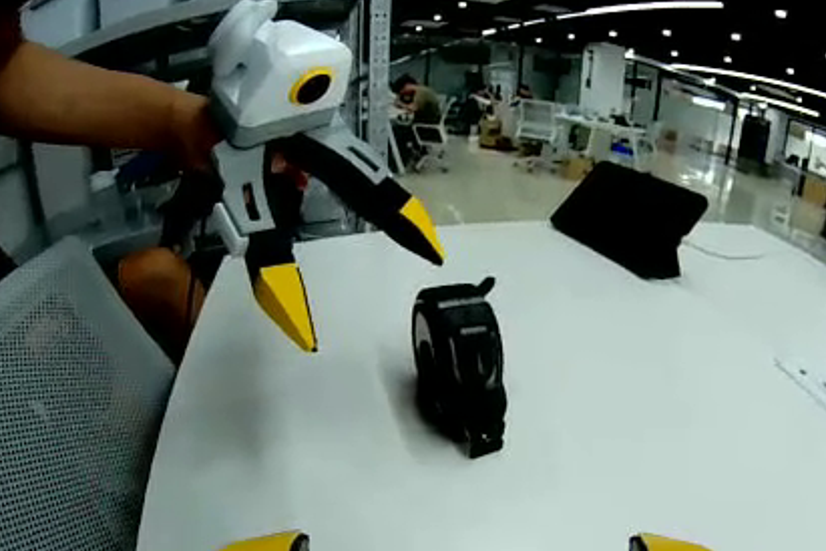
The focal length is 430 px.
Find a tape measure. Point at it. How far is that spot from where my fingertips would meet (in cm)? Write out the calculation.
Where the fingertips would meet: pixel (481, 525), depth: about 12.5 cm
Tape measure: pixel (457, 366), depth: about 25.4 cm
Ahead = object depth - fingertip depth = 25.4 - 12.5 = 12.9 cm
Right of the fingertips: about -1.1 cm
Down from the fingertips: about -4.0 cm
Total distance = sqrt(ahead^2 + right^2 + down^2) = sqrt(12.9^2 + (-1.1)^2 + (-4.0)^2) = 13.6 cm
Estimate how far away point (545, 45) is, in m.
5.04
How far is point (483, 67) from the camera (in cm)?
530.6
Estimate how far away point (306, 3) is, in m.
0.81
